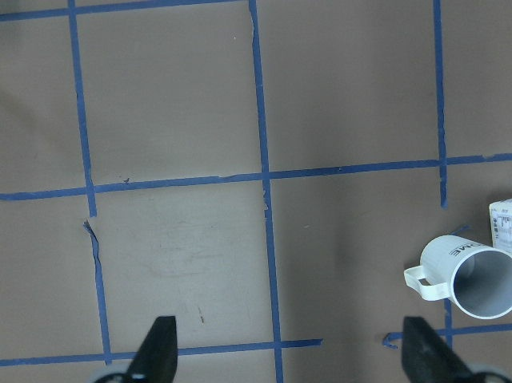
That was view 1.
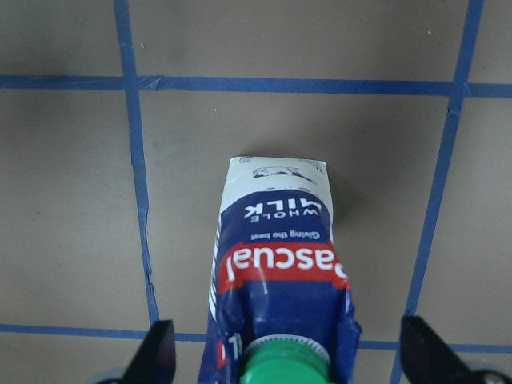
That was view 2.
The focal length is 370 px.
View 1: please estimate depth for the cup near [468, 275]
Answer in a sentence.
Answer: Its depth is about 50.6 cm.
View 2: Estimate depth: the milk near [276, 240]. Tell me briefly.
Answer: Depth: 14.1 cm.
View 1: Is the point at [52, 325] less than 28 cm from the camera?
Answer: no
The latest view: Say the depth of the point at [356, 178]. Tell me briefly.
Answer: Approximately 29.3 cm.
